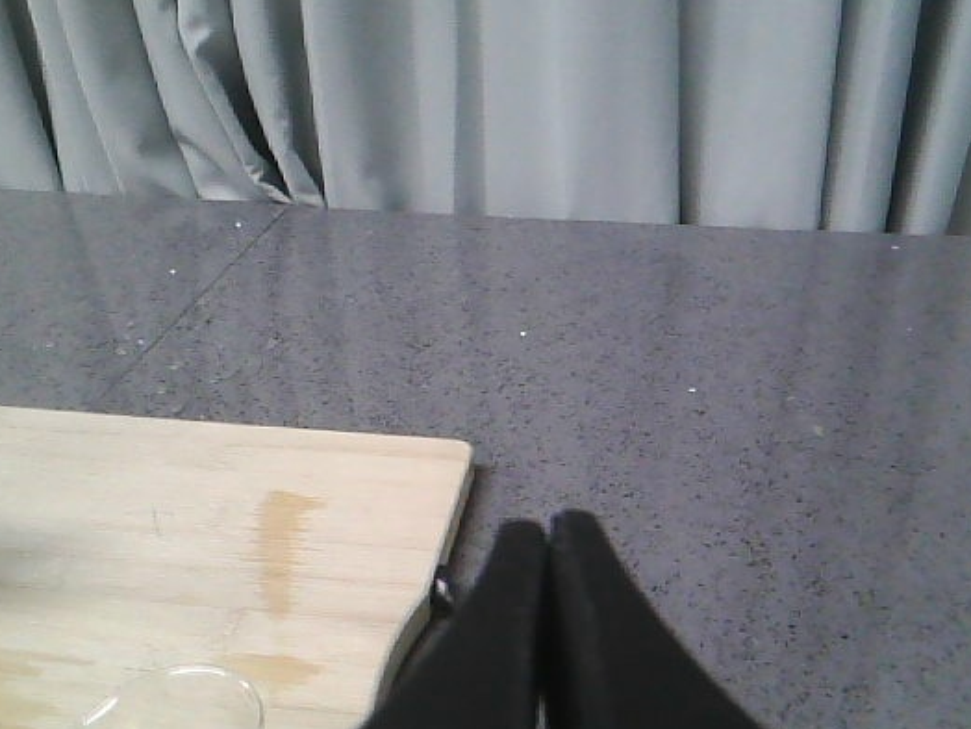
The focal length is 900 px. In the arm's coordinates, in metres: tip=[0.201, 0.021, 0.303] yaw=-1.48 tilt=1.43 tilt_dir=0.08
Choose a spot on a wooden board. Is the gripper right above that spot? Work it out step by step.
Wooden board: pixel (128, 544)
Where the gripper would land: below the image
Offset right in the image ≈ -0.172 m
Offset up in the image ≈ 0.206 m
Image right, in the arm's axes = (cos(yaw), sin(yaw)) = (cos(-1.48), sin(-1.48)) = (0.091, -0.996)
Image up, in the arm's axes = (-sin(yaw), cos(yaw)) = (0.996, 0.091)
Move = offset right * image right + offset up * image up = -0.172 * (0.091, -0.996) + 0.206 * (0.996, 0.091) = (0.190, 0.190) m
Goal = tip + move = (0.201, 0.021) + (0.190, 0.190) = (0.391, 0.211) m
Distance to move = sqrt(0.190^2 + 0.190^2) = 0.269 m
Lined up (within 0.02 m)? 0.269 >= 0.02, so no
